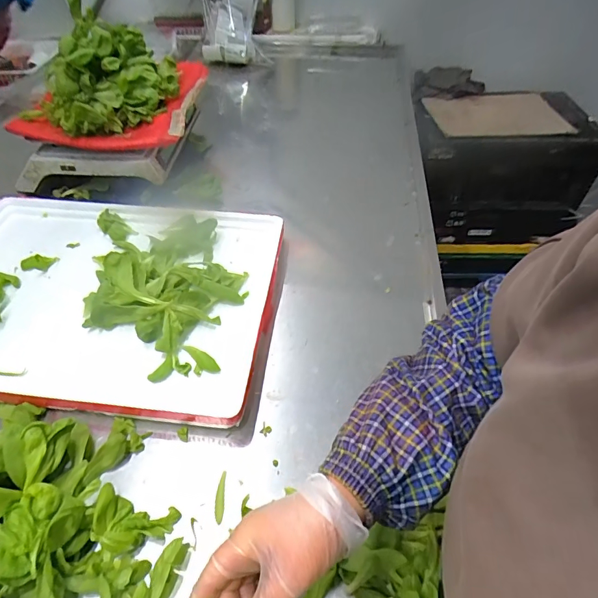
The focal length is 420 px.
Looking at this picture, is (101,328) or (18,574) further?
(101,328)

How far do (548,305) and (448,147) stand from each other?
119.9 cm

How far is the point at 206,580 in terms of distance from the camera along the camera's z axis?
294 mm

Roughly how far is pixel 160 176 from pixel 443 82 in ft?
3.958

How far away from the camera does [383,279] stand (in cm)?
66.4

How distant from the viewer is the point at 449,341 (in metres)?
0.379

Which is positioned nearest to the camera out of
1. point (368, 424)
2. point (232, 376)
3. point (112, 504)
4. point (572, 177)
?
point (368, 424)

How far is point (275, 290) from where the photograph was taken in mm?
633

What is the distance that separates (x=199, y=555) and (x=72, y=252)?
524mm

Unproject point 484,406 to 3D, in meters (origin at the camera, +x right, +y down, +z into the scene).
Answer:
(0.154, 0.089, 0.348)

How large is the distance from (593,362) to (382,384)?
0.181m

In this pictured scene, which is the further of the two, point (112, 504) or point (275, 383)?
point (275, 383)

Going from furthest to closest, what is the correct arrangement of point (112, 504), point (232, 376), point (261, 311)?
point (261, 311), point (232, 376), point (112, 504)

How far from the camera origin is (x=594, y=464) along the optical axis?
18.2 cm

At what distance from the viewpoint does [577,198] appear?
4.703ft

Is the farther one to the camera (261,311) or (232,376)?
(261,311)

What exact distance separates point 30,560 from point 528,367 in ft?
1.424

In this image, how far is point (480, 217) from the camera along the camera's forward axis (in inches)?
58.58

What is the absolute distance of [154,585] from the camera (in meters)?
0.391

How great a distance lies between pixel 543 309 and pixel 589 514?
0.347ft

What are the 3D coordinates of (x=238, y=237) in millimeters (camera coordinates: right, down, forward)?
(-104, -105, 718)

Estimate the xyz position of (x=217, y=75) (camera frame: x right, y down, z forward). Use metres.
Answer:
(-0.261, -0.716, 1.341)

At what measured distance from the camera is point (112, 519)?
1.406 ft
